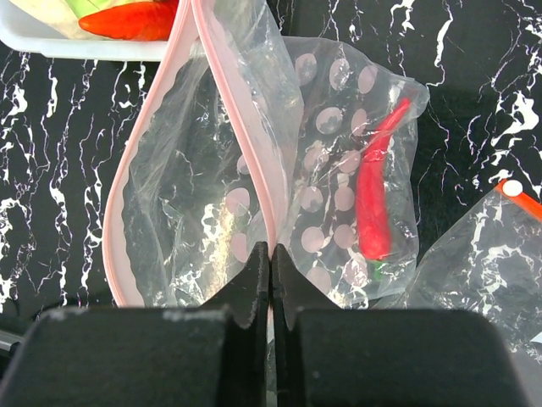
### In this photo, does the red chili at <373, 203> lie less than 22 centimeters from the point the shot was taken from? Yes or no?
No.

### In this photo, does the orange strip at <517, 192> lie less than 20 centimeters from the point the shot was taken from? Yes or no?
No.

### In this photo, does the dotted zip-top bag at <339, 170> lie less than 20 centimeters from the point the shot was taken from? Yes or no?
No.

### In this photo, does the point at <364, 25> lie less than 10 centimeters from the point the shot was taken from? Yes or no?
No.

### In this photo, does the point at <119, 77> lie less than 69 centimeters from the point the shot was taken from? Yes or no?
Yes.

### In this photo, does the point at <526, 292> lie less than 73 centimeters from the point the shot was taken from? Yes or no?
Yes.

